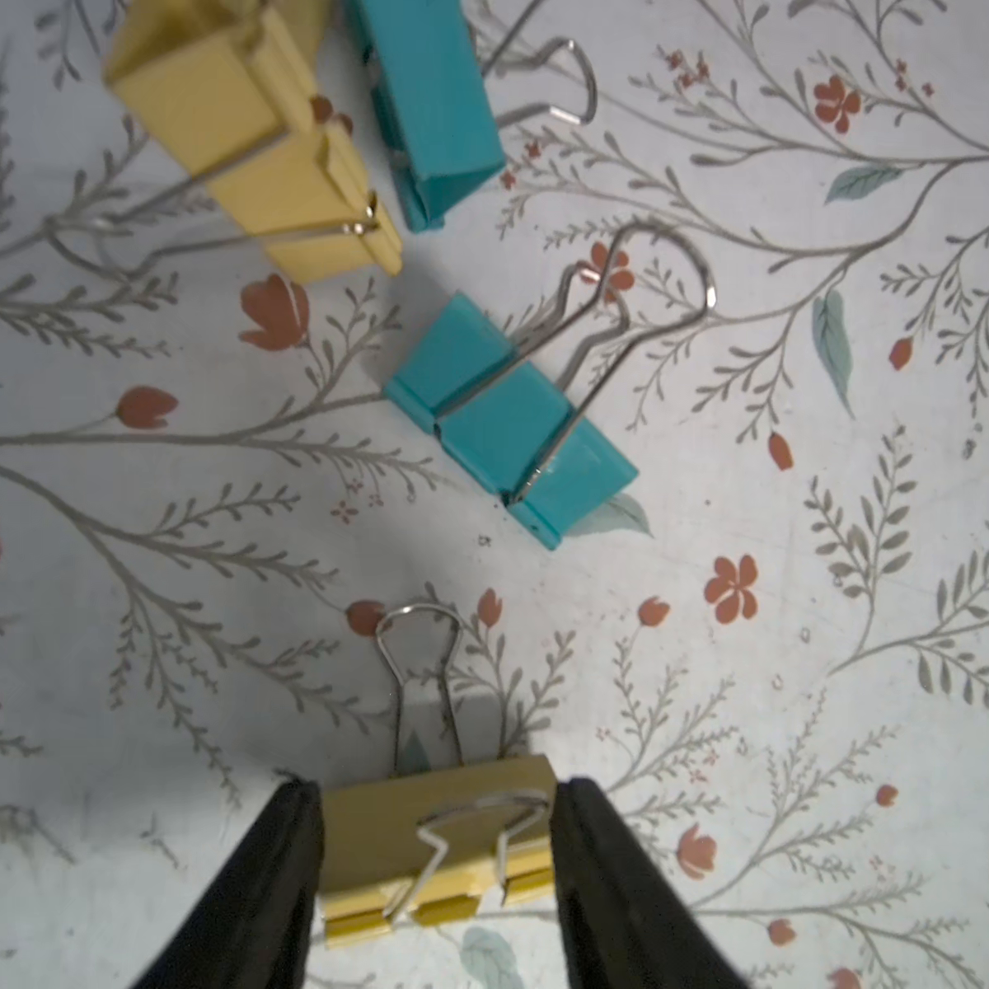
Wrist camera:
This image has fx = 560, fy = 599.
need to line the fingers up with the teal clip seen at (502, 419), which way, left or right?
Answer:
right
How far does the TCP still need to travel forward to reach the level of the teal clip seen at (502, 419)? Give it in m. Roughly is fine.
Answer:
around 0.05 m
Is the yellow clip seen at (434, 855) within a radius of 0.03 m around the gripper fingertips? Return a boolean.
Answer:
true
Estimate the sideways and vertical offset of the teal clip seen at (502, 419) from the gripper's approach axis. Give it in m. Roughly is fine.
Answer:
0.02 m to the right / 0.05 m up
